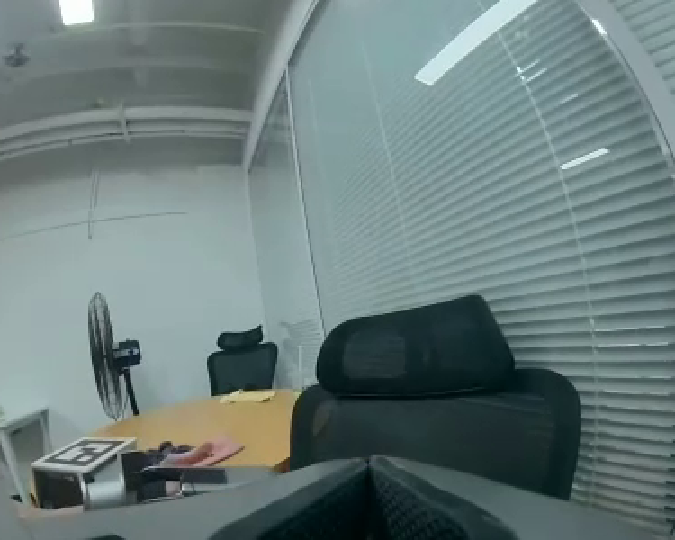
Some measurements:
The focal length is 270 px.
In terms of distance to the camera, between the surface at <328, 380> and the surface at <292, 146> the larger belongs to the surface at <292, 146>.
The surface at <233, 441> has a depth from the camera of 602 mm.
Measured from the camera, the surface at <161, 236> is 2075 mm away.
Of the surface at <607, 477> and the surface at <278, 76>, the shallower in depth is the surface at <607, 477>.
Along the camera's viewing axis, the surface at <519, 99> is 385 mm out.
